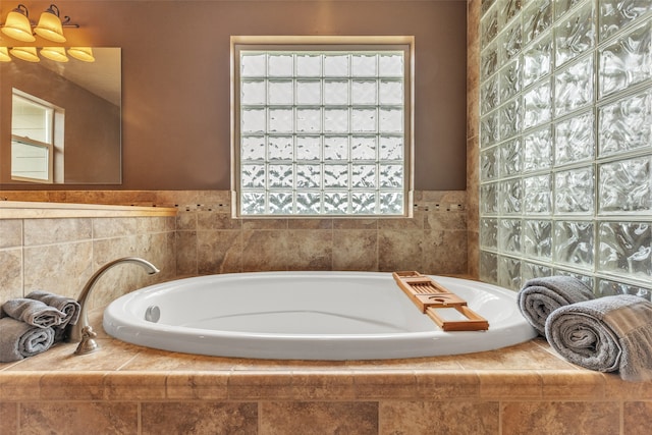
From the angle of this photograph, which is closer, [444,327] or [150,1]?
[444,327]

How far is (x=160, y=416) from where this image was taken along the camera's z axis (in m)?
0.68

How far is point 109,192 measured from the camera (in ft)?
6.48

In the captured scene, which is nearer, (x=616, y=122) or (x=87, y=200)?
(x=616, y=122)

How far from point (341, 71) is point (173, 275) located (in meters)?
1.67

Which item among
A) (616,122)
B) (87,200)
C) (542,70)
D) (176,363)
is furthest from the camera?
(87,200)

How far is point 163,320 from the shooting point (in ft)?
4.44

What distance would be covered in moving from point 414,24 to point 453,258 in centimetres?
148

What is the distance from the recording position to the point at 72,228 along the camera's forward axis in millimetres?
1154

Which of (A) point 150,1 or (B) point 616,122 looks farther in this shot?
(A) point 150,1

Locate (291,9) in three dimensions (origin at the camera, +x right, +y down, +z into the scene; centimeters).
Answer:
(-21, -130, 199)

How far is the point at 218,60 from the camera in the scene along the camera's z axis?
200 centimetres

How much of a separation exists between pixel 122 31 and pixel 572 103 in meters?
2.42

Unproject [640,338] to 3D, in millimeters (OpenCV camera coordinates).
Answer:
(681, 263, 689)

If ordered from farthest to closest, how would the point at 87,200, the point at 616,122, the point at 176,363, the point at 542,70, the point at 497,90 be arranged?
the point at 87,200 > the point at 497,90 > the point at 542,70 > the point at 616,122 > the point at 176,363

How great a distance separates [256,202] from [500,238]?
56.8 inches

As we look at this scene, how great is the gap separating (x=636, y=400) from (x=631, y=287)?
35 cm

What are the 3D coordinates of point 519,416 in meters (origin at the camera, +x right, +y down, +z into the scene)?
(0.41, 0.43, 0.68)

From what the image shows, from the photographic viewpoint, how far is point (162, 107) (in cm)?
199

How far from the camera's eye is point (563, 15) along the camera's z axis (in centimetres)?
115

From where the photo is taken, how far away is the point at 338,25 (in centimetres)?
199

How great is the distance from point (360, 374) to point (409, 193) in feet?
4.97

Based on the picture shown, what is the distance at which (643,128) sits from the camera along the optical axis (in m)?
0.87
